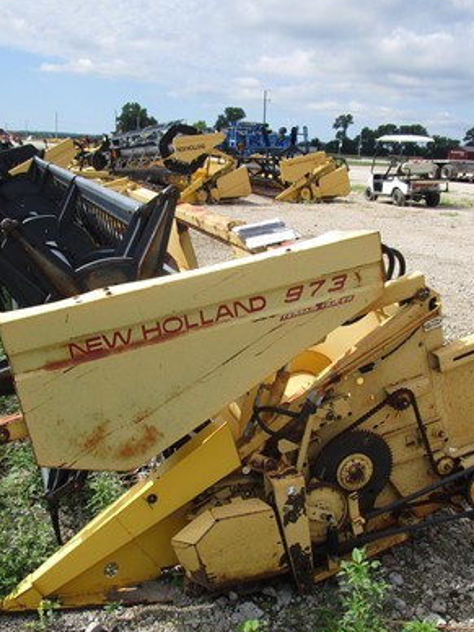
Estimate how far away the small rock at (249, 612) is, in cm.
297.7
